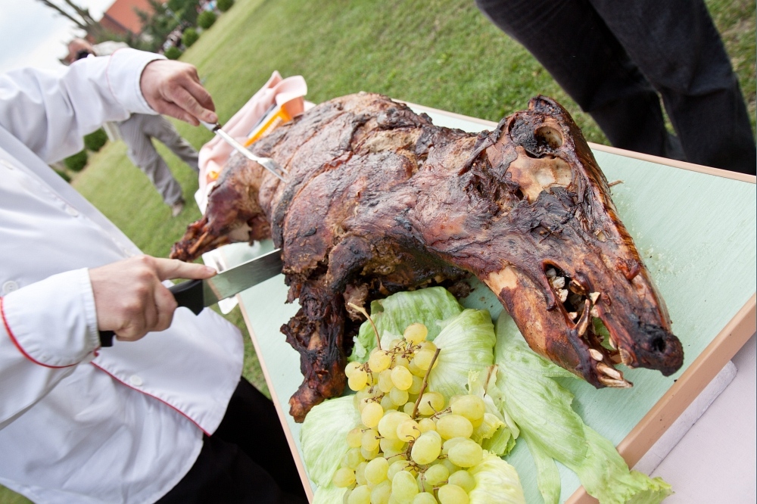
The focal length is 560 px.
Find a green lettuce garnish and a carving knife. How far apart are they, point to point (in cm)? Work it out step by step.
Green lettuce garnish: at (562, 427), depth ≈ 49.6 cm
Carving knife: at (219, 286), depth ≈ 70.6 cm
Offset in the image plane ≈ 38.1 cm
Depth offset = 70.6 - 49.6 = 21.0 cm
Straight-line distance = √(offset in the image plane² + depth offset²) = √(38.1² + 21.0²) = 43.5 cm
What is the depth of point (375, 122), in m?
0.74
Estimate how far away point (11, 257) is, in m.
0.64
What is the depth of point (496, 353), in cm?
57.8
